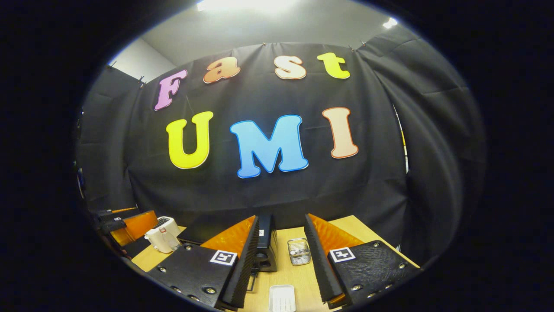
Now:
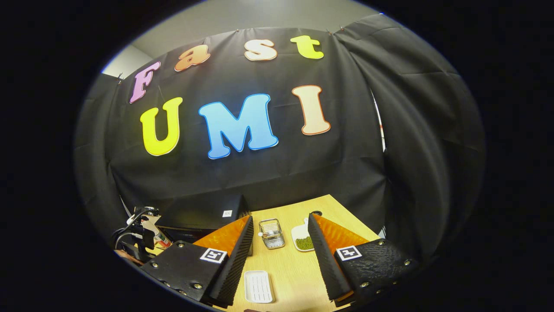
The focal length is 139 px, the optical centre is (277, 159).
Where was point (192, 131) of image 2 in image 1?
[222, 147]
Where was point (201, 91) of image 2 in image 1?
[232, 107]
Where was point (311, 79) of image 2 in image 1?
[340, 101]
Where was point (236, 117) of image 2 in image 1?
[268, 137]
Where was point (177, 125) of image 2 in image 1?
[207, 140]
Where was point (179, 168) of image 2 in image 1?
[206, 183]
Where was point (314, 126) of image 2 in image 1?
[343, 149]
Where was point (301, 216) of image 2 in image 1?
hidden
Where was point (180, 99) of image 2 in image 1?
[210, 113]
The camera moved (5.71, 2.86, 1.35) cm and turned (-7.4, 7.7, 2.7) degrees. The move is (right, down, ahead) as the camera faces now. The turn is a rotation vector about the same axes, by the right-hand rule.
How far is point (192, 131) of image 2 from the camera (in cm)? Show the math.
Same point in image 1: (222, 147)
Lens distortion: too large to triangulate
Estimated depth: about 55.5 cm
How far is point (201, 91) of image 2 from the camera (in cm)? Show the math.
Same point in image 1: (232, 107)
Lens distortion: too large to triangulate
Estimated depth: about 52.7 cm
